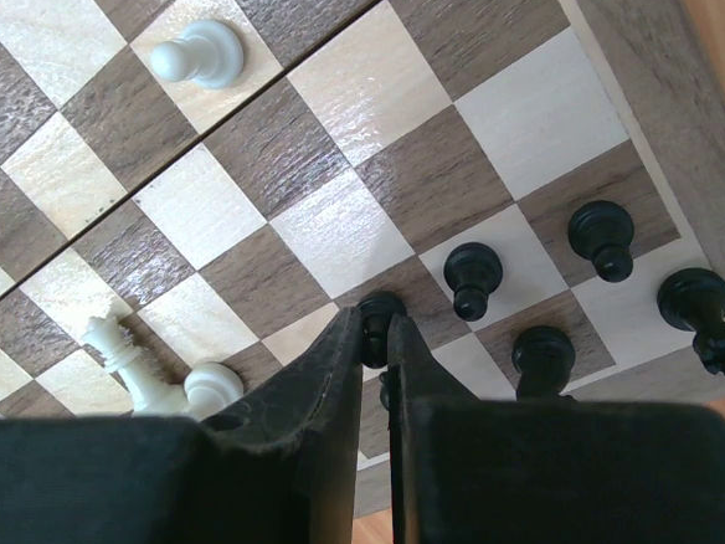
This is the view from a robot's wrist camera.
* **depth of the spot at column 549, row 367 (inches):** 6
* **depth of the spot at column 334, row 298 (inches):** 6
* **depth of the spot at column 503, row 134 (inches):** 5
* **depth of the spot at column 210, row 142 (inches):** 6
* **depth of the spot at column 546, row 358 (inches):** 6
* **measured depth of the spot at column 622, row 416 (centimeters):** 3
